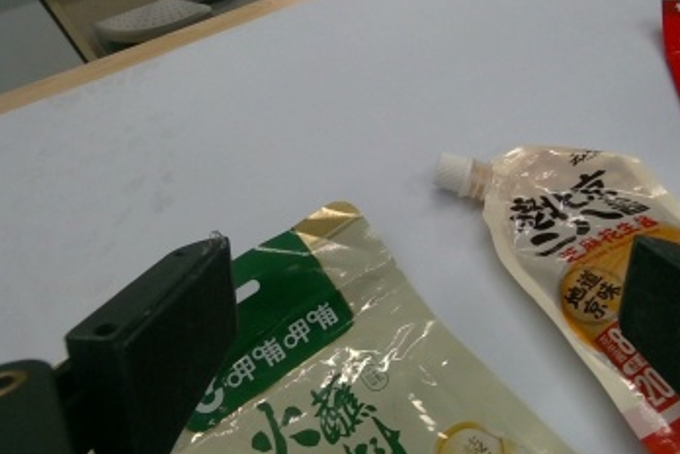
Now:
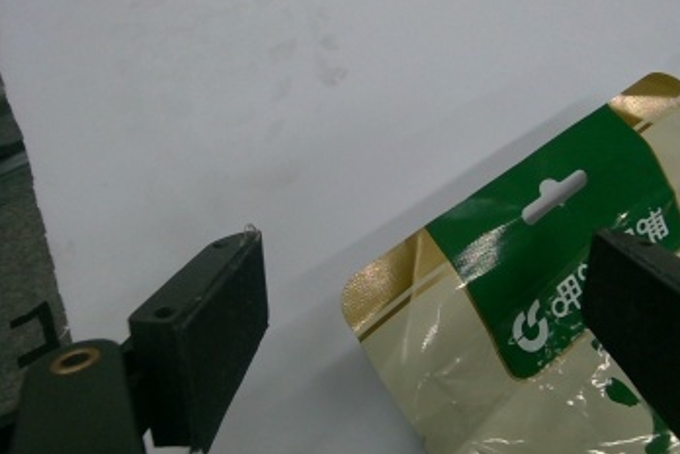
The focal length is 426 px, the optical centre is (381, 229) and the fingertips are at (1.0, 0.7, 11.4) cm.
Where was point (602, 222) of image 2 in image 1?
[275, 315]
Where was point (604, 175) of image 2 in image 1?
[276, 281]
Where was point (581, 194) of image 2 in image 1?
[253, 298]
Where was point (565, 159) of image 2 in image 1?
[250, 269]
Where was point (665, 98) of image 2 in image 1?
[337, 221]
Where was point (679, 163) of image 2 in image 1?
[343, 268]
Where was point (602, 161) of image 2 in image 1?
[277, 270]
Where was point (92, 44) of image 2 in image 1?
[1, 185]
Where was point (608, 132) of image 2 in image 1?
[286, 249]
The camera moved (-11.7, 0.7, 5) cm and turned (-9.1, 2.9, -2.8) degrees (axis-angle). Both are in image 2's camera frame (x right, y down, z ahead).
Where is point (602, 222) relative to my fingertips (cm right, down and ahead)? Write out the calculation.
Match in image 1: (275, 315)
Lens distortion: small
Corrected for the turn = (275, 315) rotated by (9.1, -2.9, 2.8) degrees = (251, 241)
Shift in x = 251 − 602 = -351 px
Pixels from centre = 251 − 381 = -130 px
Depth = (focal length × move right − pixels from centre × move ahead) / shift = (426 × (-11.7) − (-130) × 5) / (-351) = (-4984.2 − (-650)) / (-351) = -4334.2 / (-351) = 12.3 cm
Right of the camera = (x − centre x) × depth / focal length = (602 − 381) × 12.3 / 426 = 6.4 cm
Down from the camera = (y − centre y) × depth / focal length = (222 − 229) × 12.3 / 426 = -0.2 cm
Offset = (right, down, depth) − fingertips = (6.4, -0.2, 12.3) − (1.0, 0.7, 11.4) = (5.4, -0.9, 0.9) cm
Would the fingertips close on that exact spot? no
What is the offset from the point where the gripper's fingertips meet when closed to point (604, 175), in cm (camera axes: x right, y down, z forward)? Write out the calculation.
Match in image 1: (276, 281)
Lens distortion: small
Corrected for the turn = (276, 281) rotated by (9.1, -2.9, 2.8) degrees = (253, 208)
Shift in x = 253 − 604 = -351 px
Pixels from centre = 253 − 381 = -128 px
Depth = (focal length × move right − pixels from centre × move ahead) / shift = (426 × (-11.7) − (-128) × 5) / (-351) = (-4984.2 − (-640)) / (-351) = -4344.2 / (-351) = 12.4 cm
Right of the camera = (x − centre x) × depth / focal length = (604 − 381) × 12.4 / 426 = 6.5 cm
Down from the camera = (y − centre y) × depth / focal length = (175 − 229) × 12.4 / 426 = -1.6 cm
Offset = (right, down, depth) − fingertips = (6.5, -1.6, 12.4) − (1.0, 0.7, 11.4) = (5.5, -2.3, 1.0) cm
Would the fingertips close on that exact spot? no
